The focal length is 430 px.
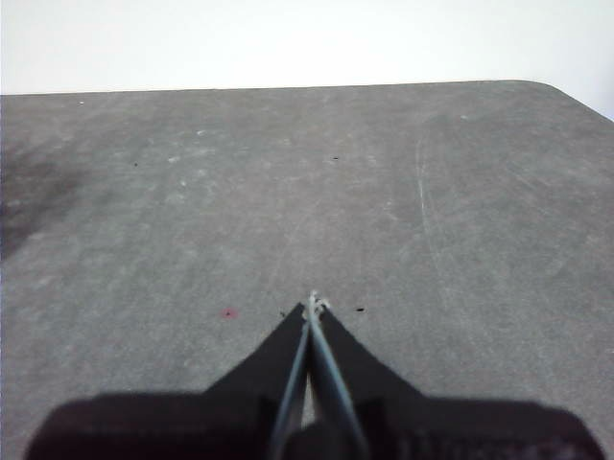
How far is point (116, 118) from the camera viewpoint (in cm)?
60.8

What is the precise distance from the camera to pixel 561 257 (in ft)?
1.102

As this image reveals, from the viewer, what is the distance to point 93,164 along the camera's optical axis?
48.5cm

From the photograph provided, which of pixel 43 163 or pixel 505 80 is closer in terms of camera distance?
pixel 43 163

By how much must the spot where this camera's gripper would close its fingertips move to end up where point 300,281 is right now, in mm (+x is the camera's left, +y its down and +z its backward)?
(10, 13, -184)

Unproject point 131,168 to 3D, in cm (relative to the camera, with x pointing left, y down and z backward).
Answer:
(20.0, -6.6, -47.5)

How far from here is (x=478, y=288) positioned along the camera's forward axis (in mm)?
308

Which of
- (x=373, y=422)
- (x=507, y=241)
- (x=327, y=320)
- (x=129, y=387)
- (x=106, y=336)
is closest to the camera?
(x=373, y=422)

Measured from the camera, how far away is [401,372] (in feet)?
0.823

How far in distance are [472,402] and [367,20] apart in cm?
70.1

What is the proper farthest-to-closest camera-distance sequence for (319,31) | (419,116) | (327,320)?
(319,31), (419,116), (327,320)

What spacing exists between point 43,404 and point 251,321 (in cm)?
12.2

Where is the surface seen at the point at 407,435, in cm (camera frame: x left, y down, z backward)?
(-1.1, 2.5, -5.3)

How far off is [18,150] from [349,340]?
0.563 metres

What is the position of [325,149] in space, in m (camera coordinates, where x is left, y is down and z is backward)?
(-0.013, -0.093, -0.511)

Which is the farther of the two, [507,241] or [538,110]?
[538,110]

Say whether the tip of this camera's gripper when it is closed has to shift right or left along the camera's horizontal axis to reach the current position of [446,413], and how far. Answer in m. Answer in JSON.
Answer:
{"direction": "right", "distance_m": 0.017}

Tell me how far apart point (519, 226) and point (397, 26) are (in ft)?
1.431

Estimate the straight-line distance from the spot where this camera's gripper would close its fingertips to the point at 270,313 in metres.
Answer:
0.163

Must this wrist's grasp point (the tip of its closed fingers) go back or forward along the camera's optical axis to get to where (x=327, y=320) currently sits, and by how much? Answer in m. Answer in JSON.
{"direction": "back", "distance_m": 0.018}

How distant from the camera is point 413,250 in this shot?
1.137ft

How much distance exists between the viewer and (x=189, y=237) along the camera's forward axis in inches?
14.41

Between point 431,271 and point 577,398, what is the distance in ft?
0.396

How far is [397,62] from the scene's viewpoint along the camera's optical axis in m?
0.703

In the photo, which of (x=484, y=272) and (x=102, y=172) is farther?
(x=102, y=172)

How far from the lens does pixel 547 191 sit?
42.1 centimetres

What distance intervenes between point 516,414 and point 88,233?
0.384 m
